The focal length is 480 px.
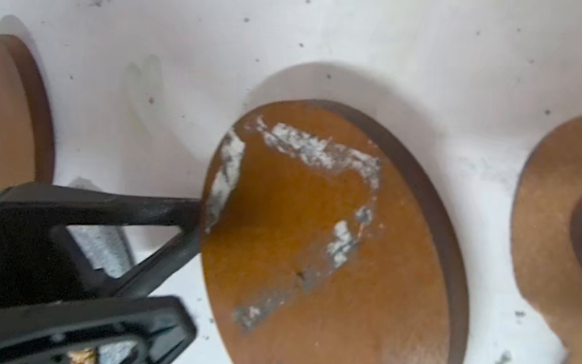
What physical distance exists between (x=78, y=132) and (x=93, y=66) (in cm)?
4.3

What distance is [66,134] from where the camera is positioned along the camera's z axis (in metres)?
0.30

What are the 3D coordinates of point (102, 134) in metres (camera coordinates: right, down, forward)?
(-0.097, -0.024, 0.271)

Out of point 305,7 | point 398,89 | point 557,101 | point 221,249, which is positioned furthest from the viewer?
point 221,249

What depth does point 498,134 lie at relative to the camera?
112 mm

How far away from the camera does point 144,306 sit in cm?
14.7

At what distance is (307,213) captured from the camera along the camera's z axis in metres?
0.15

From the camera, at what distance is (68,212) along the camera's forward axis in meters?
0.20

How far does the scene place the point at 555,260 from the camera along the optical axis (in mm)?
100

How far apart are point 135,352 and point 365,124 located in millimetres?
92

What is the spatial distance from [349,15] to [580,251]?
87 millimetres

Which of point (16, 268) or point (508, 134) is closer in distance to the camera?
point (508, 134)

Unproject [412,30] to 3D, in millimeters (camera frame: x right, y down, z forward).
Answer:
(33, -38, 125)

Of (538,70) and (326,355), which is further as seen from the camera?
(326,355)

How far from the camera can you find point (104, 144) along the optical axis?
0.27 meters

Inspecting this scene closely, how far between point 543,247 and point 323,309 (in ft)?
0.24

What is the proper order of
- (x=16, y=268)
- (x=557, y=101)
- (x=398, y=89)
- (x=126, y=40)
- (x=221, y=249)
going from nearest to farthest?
(x=557, y=101) → (x=398, y=89) → (x=221, y=249) → (x=16, y=268) → (x=126, y=40)

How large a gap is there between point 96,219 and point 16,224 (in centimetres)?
3.0

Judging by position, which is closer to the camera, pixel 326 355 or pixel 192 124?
pixel 326 355

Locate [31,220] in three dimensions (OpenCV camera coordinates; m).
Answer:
(-0.096, 0.013, 0.202)

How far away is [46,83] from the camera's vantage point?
0.31 metres

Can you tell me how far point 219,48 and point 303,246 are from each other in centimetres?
8.1

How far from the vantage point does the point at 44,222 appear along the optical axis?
0.664 ft
